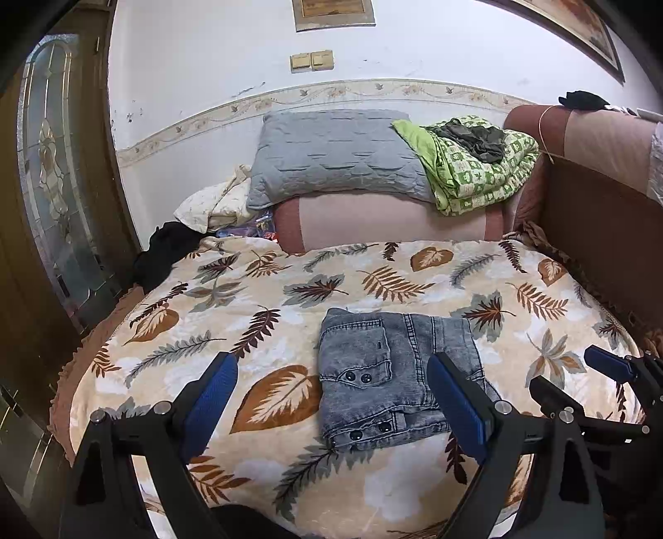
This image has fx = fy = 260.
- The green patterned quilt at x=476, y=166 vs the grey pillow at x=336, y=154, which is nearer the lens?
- The green patterned quilt
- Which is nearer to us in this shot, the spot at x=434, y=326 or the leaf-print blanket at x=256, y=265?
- The spot at x=434, y=326
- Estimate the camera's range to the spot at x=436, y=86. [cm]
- Roughly 75 centimeters
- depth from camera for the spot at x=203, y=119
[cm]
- Roughly 86 centimeters
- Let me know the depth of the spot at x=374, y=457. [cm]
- Roughly 26 centimeters
